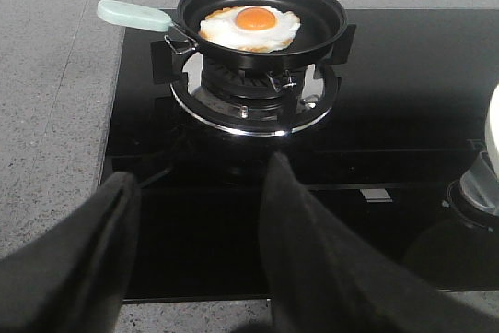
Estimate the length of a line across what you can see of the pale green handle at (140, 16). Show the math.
Actual size: about 6.3 cm
Edge pixels: (97, 9), (171, 22)
Size in the image = sqrt((171 - 97)^2 + (22 - 9)^2) = 75 px
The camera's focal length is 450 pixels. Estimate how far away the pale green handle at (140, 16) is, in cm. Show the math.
Depth = focal length * actual size / size in the image = 450 * 6.3 / 75 = 37.8 cm
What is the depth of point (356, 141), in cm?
42.5
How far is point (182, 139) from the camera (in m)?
0.421
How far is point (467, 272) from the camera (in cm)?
32.4
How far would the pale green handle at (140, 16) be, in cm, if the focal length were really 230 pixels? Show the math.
Depth = focal length * actual size / size in the image = 230 * 6.3 / 75 = 19.3 cm
